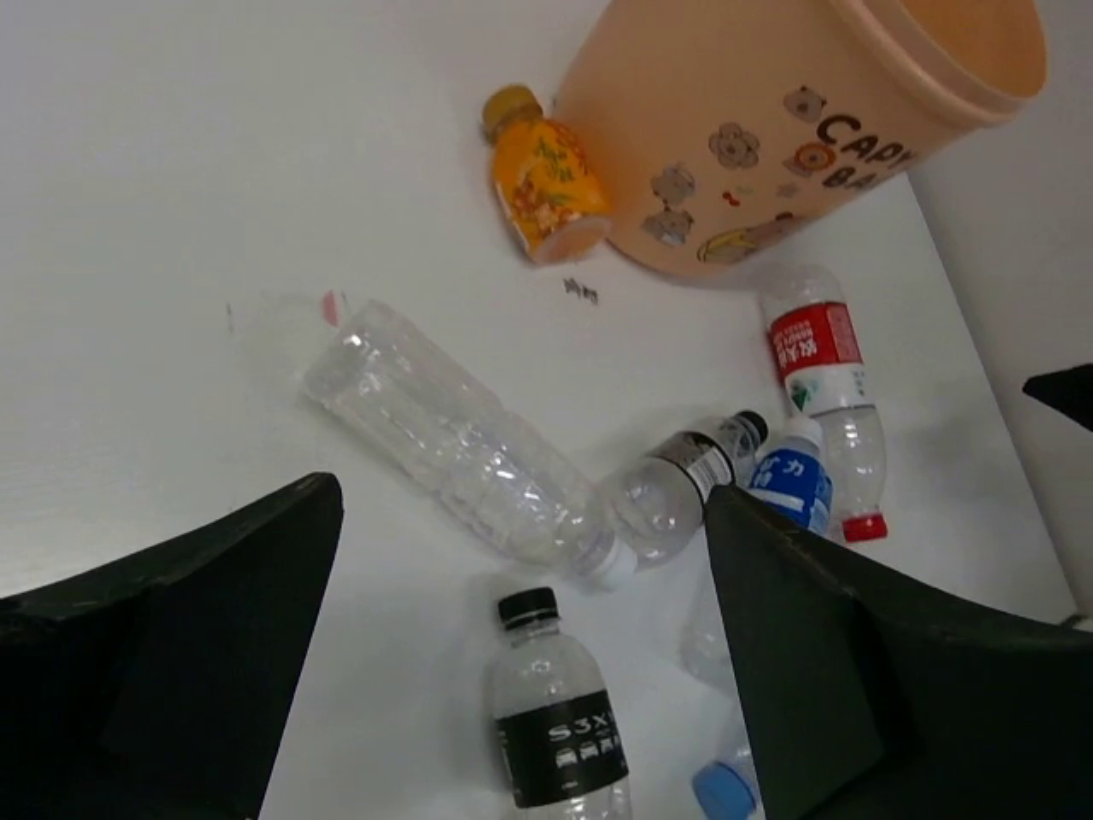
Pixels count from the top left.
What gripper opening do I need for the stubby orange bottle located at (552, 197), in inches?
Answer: Approx. 2.5 inches.
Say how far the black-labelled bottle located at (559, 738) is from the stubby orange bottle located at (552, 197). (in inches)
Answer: Approx. 12.2 inches.
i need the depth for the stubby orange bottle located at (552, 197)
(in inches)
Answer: Approx. 16.6 inches.
